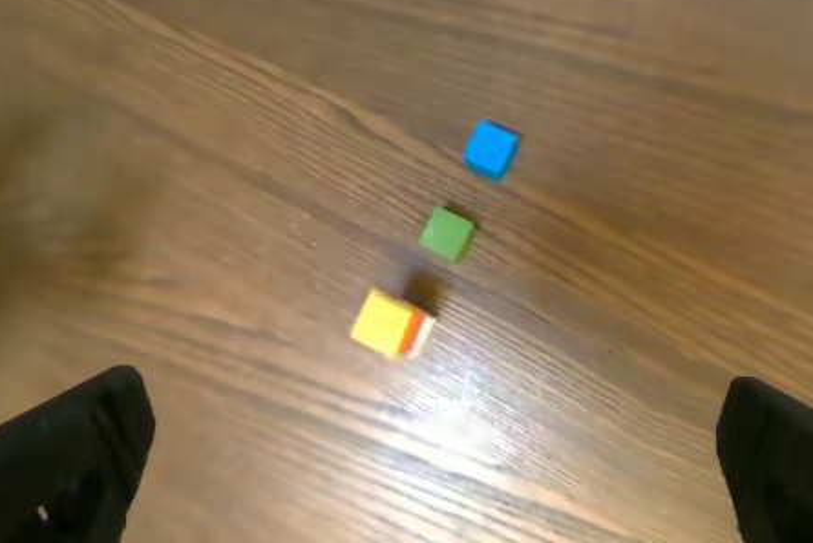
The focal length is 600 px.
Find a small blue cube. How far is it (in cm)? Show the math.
Pixel: (492, 149)
Edges: (479, 174), (503, 127)
Size in pixels = √((503 − 479)² + (174 − 127)²) = 53 px
Actual size ≈ 3.3 cm
Depth = focal length × actual size ÷ size in pixels = 600 × 3.3 ÷ 53 = 37.4 cm
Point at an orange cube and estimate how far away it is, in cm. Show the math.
Pixel: (393, 326)
Edges: (380, 351), (404, 301)
Size in pixels = √((404 − 380)² + (351 − 301)²) = 55 px
Actual size ≈ 2.9 cm
Depth = focal length × actual size ÷ size in pixels = 600 × 2.9 ÷ 55 = 31.6 cm
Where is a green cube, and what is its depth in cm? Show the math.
Pixel: (446, 234)
Edges: (428, 225), (467, 245)
Size in pixels = √((467 − 428)² + (245 − 225)²) = 44 px
Actual size ≈ 2.7 cm
Depth = focal length × actual size ÷ size in pixels = 600 × 2.7 ÷ 44 = 36.8 cm
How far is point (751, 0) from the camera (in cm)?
38.7
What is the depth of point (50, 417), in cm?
7.9
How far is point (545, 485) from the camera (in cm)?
35.7
